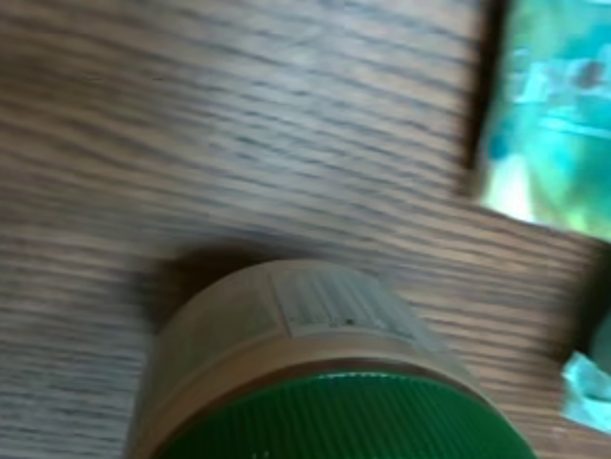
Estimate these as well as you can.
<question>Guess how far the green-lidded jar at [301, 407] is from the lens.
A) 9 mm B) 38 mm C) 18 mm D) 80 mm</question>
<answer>D) 80 mm</answer>
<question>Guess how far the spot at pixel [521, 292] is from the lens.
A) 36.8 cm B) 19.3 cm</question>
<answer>B) 19.3 cm</answer>
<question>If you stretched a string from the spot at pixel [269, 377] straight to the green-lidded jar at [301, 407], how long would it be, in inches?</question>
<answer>0.4 in</answer>
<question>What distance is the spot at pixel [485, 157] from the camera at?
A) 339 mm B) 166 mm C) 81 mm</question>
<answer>B) 166 mm</answer>
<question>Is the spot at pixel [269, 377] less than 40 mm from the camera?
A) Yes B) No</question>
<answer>B) No</answer>
